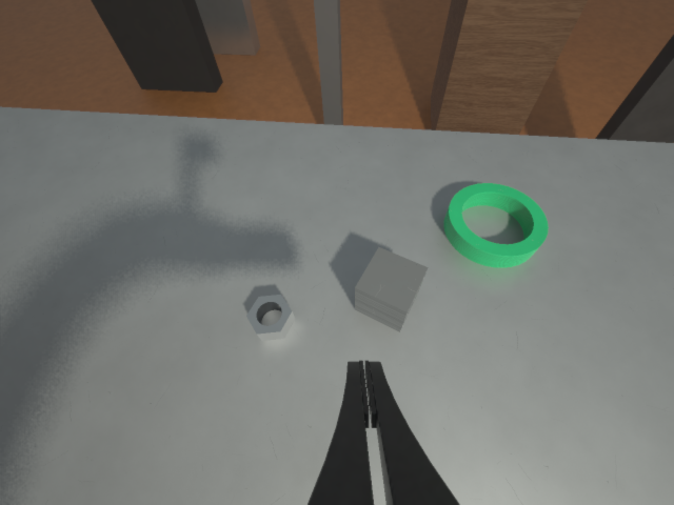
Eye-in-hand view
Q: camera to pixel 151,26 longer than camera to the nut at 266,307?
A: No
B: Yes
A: B
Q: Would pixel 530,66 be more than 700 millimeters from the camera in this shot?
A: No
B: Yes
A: B
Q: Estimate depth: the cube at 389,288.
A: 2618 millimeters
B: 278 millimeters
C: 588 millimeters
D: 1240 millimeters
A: B
